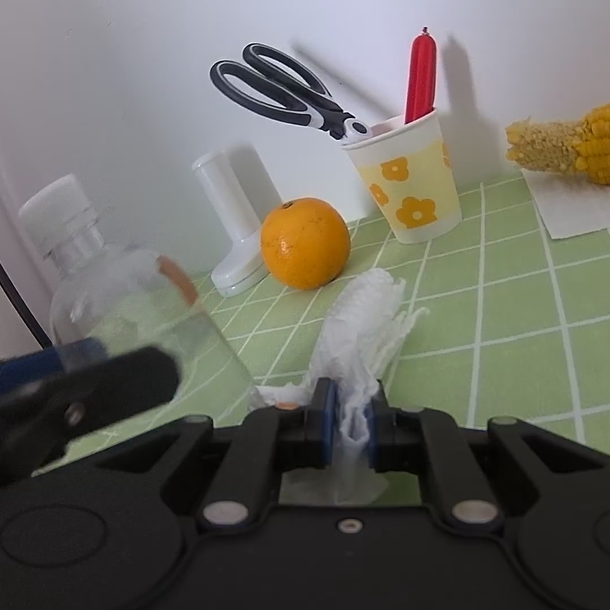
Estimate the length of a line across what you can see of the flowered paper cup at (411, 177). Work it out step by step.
Physical size ~ 5.5 cm
Edges: (375, 199), (448, 156)
Apparent size = sqrt((448 - 375)**2 + (199 - 156)**2) = 85 px
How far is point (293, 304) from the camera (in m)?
0.28
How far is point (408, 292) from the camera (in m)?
0.23
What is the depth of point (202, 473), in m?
0.07
